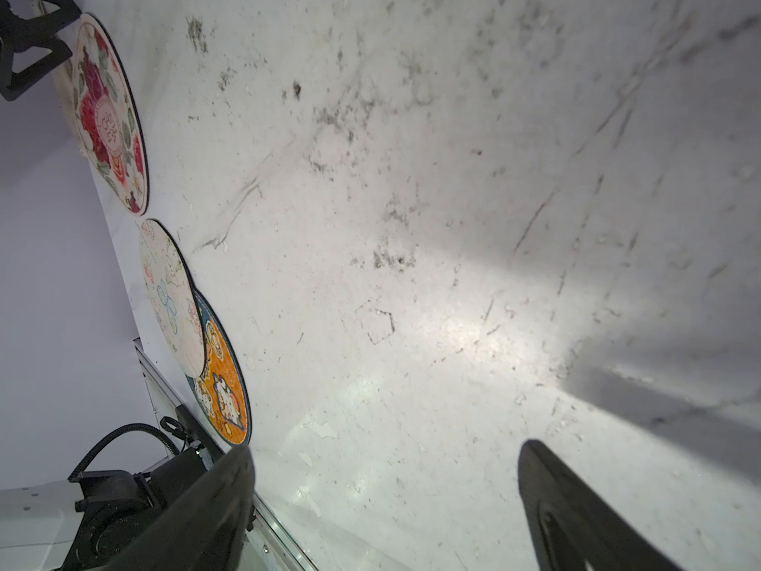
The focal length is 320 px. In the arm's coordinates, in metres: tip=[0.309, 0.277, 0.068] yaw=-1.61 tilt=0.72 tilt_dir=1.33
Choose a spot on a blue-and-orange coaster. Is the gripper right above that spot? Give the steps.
Blue-and-orange coaster: at (221, 393)
Going straight down, the gripper lands at: (469, 377)
Offset right in the image ≈ -0.265 m
Offset up in the image ≈ -0.138 m
Image right, in the arm's axes = (cos(yaw), sin(yaw)) = (cos(-1.61), sin(-1.61)) = (-0.039, -0.999)
Image up, in the arm's axes = (-sin(yaw), cos(yaw)) = (0.999, -0.039)
Move = offset right × image right + offset up × image up = -0.265 × (-0.039, -0.999) + (-0.138) × (0.999, -0.039) = (-0.128, 0.270) m
Target = tip + move = (0.309, 0.277) + (-0.128, 0.270) = (0.181, 0.547) m
Distance to move = √((-0.128)² + 0.270²) = 0.299 m
Lined up (within 0.02 m)? 0.299 ≥ 0.02, so no
